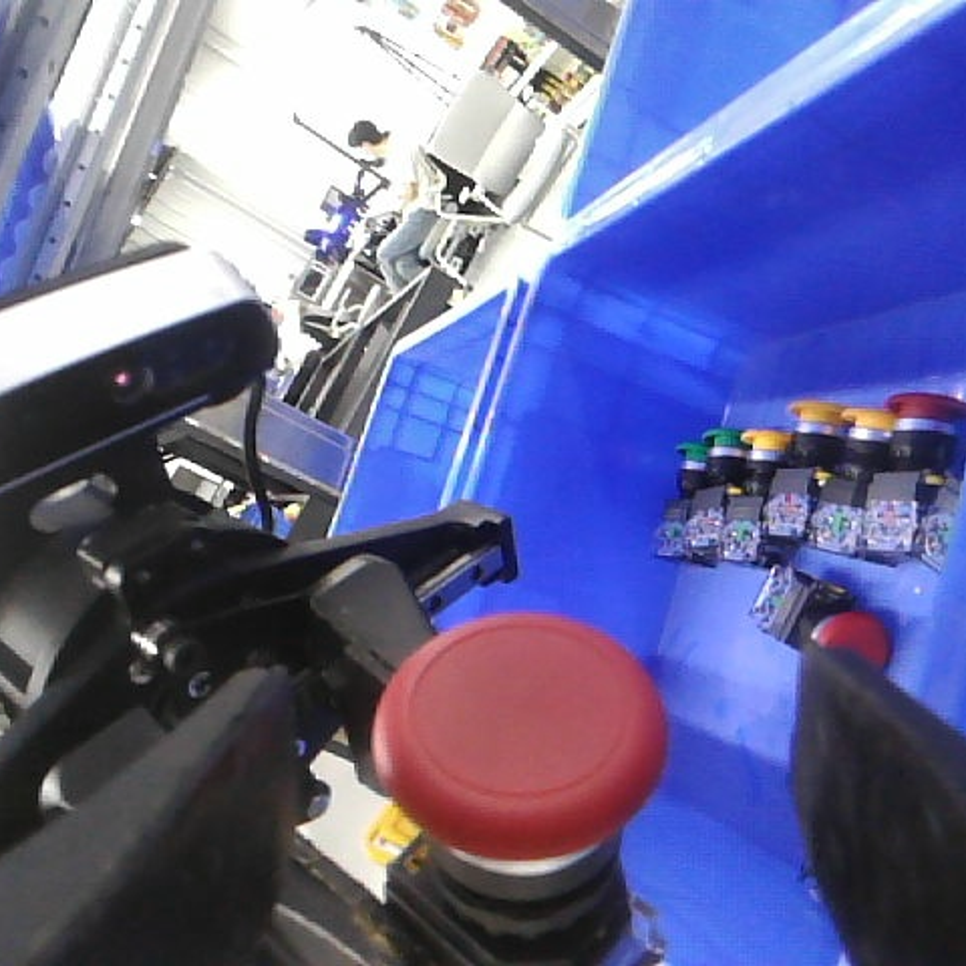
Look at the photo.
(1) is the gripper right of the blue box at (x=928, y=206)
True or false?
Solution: False.
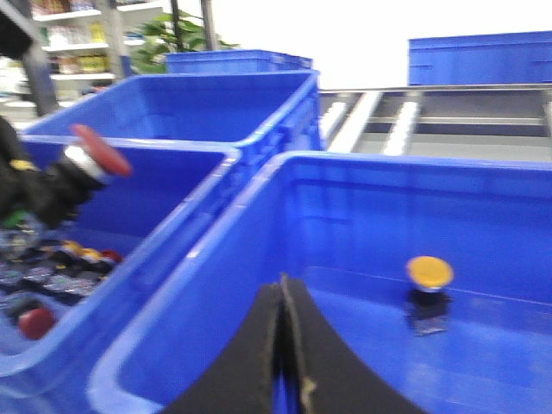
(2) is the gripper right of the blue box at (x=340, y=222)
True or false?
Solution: False.
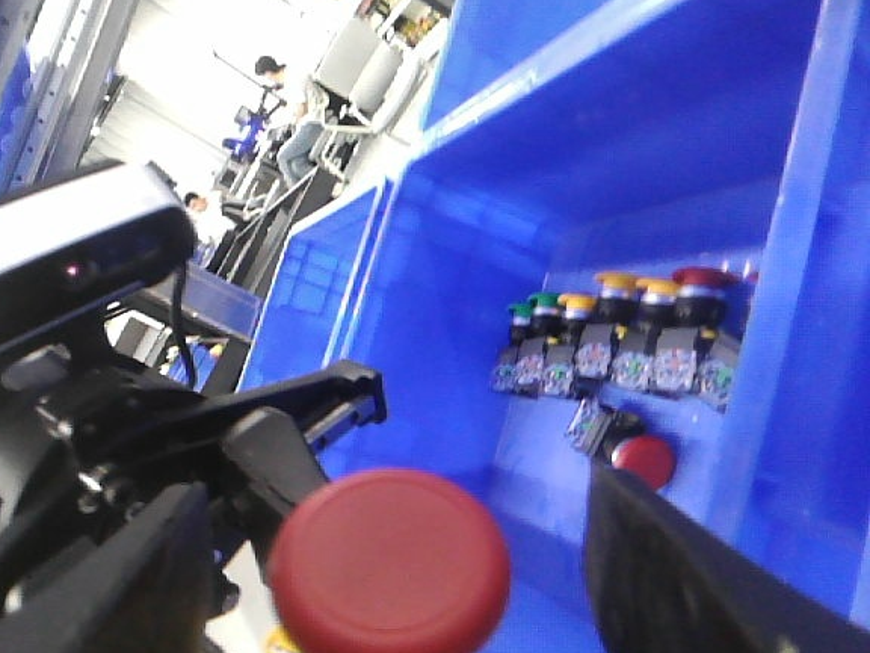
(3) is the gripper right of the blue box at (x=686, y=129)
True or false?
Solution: False.
